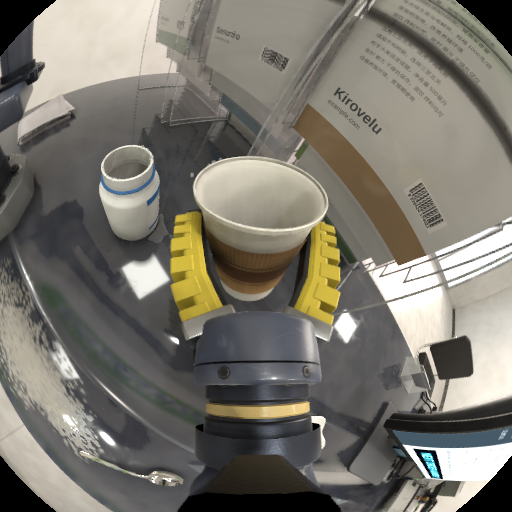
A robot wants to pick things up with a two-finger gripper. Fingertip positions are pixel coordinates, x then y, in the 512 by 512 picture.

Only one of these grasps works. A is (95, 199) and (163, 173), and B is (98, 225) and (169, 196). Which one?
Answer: A

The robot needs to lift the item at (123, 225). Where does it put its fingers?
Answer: [[90, 190], [166, 174]]

